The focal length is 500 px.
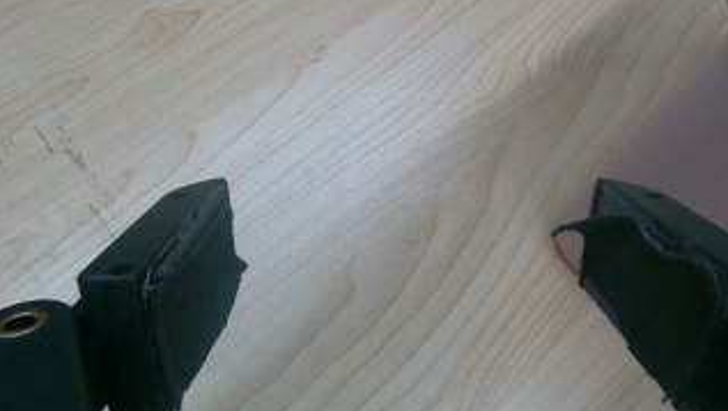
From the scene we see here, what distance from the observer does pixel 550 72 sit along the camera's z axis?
0.894ft

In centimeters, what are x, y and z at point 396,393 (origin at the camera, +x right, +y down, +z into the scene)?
(1.3, 7.5, 19.5)

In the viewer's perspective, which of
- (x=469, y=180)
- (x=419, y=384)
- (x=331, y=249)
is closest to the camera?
(x=419, y=384)

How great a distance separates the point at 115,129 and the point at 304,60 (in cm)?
9.7

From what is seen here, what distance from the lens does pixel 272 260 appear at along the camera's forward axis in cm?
21.4

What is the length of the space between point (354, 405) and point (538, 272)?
0.100 m

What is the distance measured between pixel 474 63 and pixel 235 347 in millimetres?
188

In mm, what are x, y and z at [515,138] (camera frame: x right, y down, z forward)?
(77, -34, 251)

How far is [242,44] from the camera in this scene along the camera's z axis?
26.2 cm

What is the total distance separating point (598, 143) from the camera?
0.255m

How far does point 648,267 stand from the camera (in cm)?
8.2

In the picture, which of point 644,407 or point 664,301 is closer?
point 664,301

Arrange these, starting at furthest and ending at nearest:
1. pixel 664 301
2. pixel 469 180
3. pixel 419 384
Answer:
pixel 469 180, pixel 419 384, pixel 664 301

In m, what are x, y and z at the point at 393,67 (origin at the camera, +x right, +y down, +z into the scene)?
(0.016, -0.072, 0.264)

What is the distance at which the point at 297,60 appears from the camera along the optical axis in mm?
261

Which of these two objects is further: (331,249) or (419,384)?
(331,249)

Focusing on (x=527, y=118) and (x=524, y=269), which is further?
(x=527, y=118)

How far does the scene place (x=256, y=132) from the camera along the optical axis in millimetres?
241

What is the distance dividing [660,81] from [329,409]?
24.9 cm

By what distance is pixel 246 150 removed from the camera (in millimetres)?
236

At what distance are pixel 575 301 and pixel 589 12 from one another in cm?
18.0

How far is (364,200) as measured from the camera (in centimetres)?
23.0

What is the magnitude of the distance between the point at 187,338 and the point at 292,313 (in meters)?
0.128
